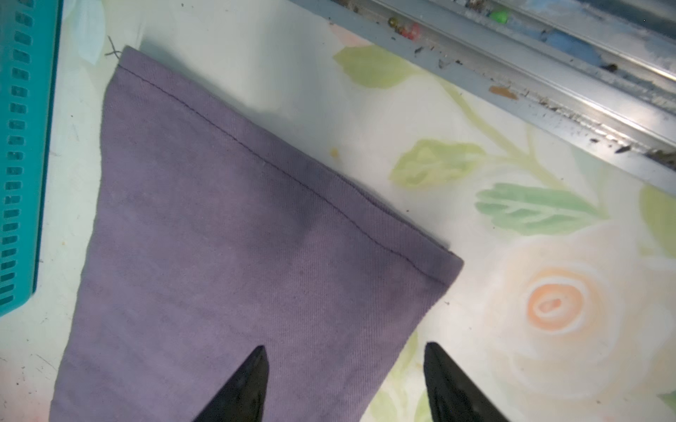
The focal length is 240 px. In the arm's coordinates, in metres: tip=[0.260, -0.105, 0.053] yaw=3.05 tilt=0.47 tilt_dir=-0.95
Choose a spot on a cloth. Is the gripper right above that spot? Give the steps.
Cloth: at (243, 251)
Where the gripper would land: (364, 304)
Error right in the image ≈ -0.078 m
Error up in the image ≈ 0.025 m
Image right, in the arm's axes = (cos(yaw), sin(yaw)) = (cos(3.05), sin(3.05)) = (-0.996, 0.091)
Image up, in the arm's axes = (-sin(yaw), cos(yaw)) = (-0.091, -0.996)
Move = error right · image right + error up · image up = -0.078 · (-0.996, 0.091) + 0.025 · (-0.091, -0.996) = (0.075, -0.032) m
New position = tip + move = (0.260, -0.105) + (0.075, -0.032) = (0.335, -0.137) m
Distance to move = √(0.075² + (-0.032)²) = 0.082 m
Lined up (within 0.02 m)? 0.082 ≥ 0.02, so no
